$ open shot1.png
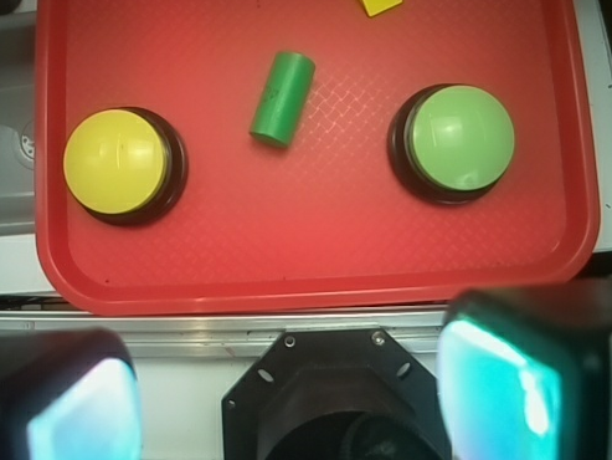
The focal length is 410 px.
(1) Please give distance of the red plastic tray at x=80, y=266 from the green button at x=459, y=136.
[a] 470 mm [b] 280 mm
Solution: b
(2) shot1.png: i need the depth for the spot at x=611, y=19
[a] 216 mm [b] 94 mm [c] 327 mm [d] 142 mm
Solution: c
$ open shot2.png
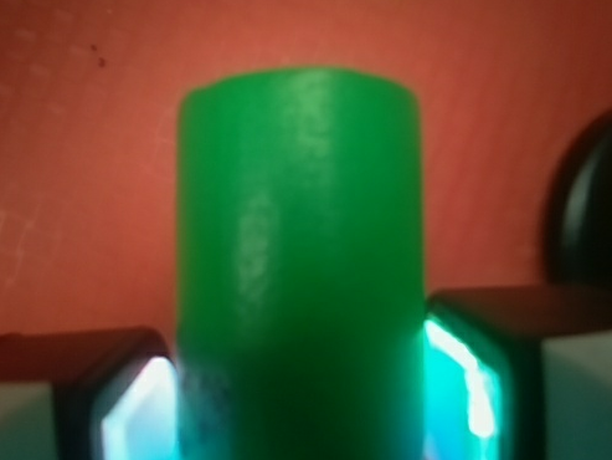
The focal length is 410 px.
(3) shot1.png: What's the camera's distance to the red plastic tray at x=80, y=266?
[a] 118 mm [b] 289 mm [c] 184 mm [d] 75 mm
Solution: b
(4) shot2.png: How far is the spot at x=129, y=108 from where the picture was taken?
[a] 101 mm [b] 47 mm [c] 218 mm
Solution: a
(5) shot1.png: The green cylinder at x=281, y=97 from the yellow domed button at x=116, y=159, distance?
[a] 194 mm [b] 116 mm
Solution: b
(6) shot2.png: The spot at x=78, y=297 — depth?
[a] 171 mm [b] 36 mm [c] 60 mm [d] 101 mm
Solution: d
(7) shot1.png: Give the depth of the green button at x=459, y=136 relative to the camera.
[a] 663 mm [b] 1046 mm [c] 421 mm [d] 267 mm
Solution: d
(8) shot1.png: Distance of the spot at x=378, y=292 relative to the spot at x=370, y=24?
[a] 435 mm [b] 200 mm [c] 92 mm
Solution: b
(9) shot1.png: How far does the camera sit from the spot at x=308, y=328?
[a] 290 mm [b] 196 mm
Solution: a
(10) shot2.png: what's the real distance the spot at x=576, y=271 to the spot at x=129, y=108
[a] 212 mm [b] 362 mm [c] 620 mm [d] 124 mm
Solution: d
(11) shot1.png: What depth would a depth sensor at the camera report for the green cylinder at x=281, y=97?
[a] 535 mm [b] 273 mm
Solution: b
